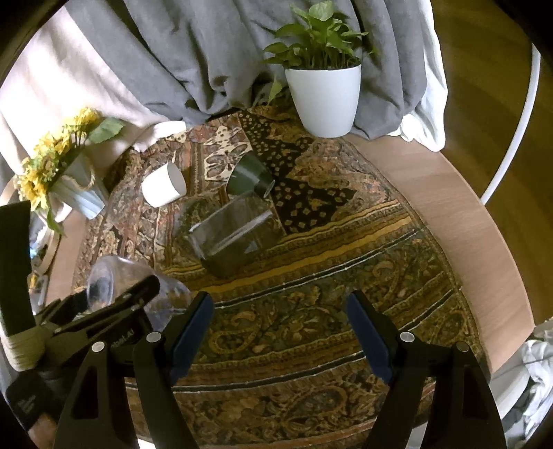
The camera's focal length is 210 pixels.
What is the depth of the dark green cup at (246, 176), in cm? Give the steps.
Actual size ≈ 6.2 cm
Edges: (233, 168), (271, 190)
Apparent size = √((271 - 233)² + (190 - 168)²) = 44 px
Depth = focal length × actual size / apparent size = 210 × 6.2 / 44 = 29.6 cm
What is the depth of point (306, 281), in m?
0.239
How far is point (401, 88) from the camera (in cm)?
25.8
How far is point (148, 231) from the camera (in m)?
0.329
